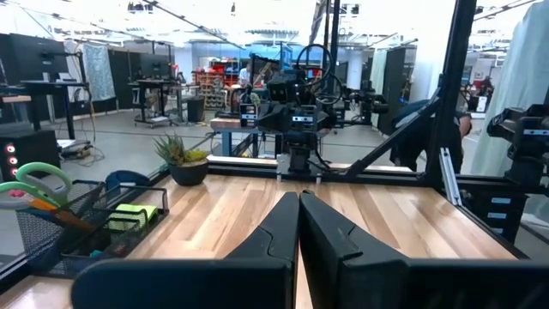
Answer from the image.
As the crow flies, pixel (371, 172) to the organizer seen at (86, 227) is 67.9 cm.
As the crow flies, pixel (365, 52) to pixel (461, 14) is 405.2 cm.
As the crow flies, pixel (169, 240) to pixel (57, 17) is 605.8 cm.
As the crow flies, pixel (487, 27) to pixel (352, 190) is 476.0 cm.
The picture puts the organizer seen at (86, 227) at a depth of 43.1 cm.
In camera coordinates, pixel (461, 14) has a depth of 62.6 cm.
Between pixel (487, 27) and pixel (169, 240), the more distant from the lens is pixel (487, 27).
